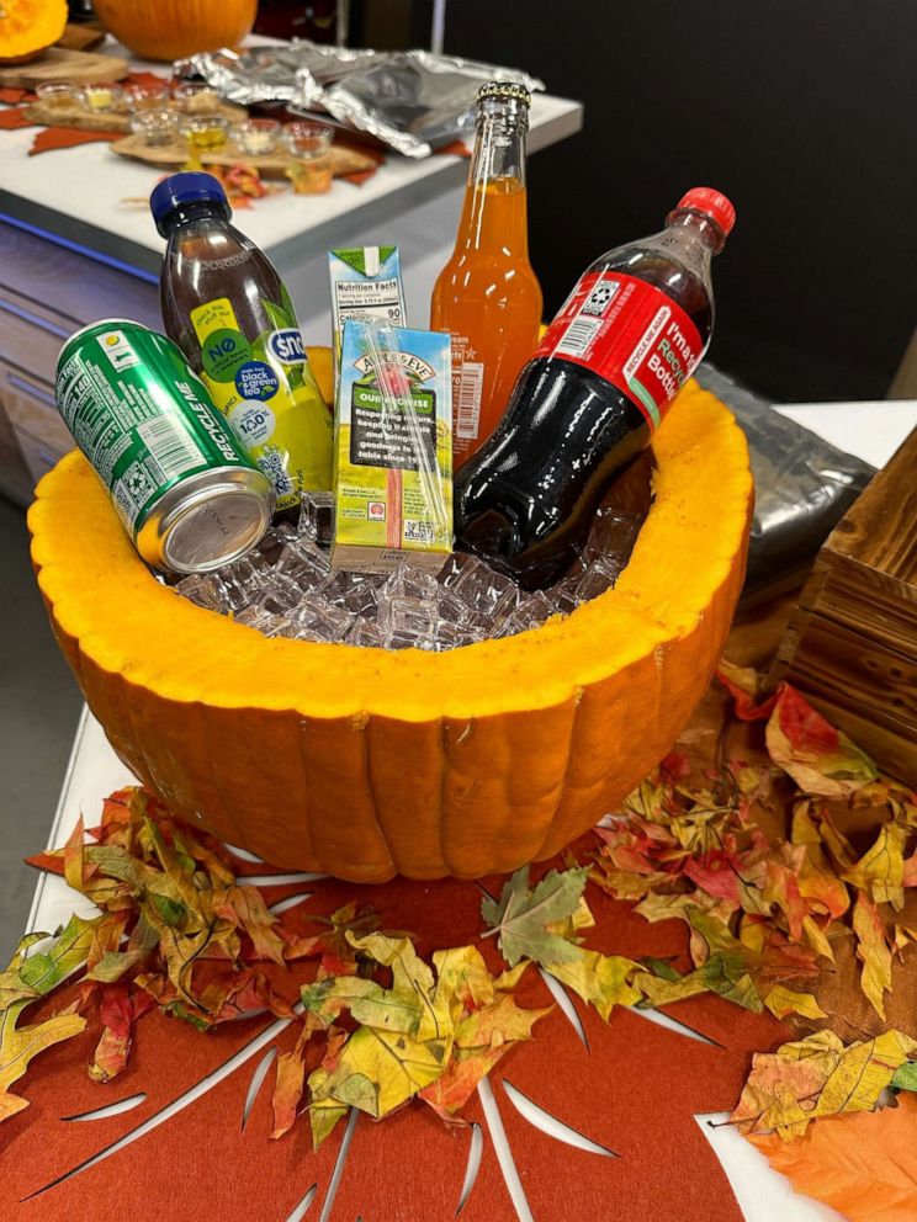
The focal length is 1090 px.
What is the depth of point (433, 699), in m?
0.45
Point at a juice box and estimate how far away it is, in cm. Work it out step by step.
Location: (393, 449)
Edge pixels: (386, 569), (396, 328)
Span in the image = √((396 - 386)² + (569 - 328)²) = 241 px
Physical span ≈ 12.0 cm
Depth = focal length · physical span / span in the image = 1090 · 12.0 / 241 = 54.3 cm
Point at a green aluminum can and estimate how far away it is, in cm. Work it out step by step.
Location: (162, 449)
Edge pixels: (83, 328), (233, 559)
Span in the image = √((233 - 83)² + (559 - 328)²) = 275 px
Physical span ≈ 12.5 cm
Depth = focal length · physical span / span in the image = 1090 · 12.5 / 275 = 49.5 cm
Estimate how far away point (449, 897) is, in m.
0.58
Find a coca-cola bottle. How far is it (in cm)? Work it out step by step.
Location: (592, 394)
Edge pixels: (488, 561), (717, 191)
Span in the image = √((717 - 488)² + (561 - 191)²) = 435 px
Physical span ≈ 22.3 cm
Depth = focal length · physical span / span in the image = 1090 · 22.3 / 435 = 55.9 cm
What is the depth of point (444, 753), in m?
0.46
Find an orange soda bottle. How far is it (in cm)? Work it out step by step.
Location: (489, 274)
Edge pixels: (456, 469), (504, 81)
Span in the image = √((504 - 456)² + (469 - 81)²) = 391 px
Physical span ≈ 21.5 cm
Depth = focal length · physical span / span in the image = 1090 · 21.5 / 391 = 59.9 cm
